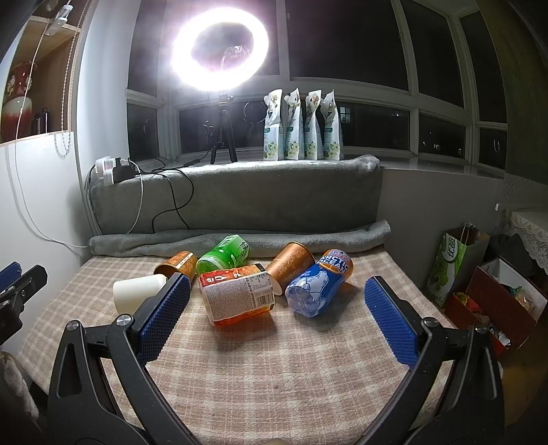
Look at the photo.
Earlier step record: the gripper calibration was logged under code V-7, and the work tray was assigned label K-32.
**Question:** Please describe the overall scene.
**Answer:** A group of cans and cylindrical objects lies on a checked cloth in front of a padded grey backrest. Behind it, a lit ring light and a row of upright packets stand before large, dark windows. Black gripper fingers with blue pads enter from the lower part of the view.

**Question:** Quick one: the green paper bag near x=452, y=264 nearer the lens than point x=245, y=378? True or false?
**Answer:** False.

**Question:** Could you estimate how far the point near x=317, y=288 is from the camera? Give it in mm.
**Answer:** 277 millimeters.

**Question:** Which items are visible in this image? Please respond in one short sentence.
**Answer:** Several cans and cylindrical objects on a checked cloth, a lit ring light, upright packets on a ledge, cables, a green bag and a box are visible.

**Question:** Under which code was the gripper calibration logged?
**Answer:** Code V-7.

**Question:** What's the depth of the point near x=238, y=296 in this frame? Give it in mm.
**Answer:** 262 millimeters.

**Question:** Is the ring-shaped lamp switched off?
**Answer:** No, it is lit.

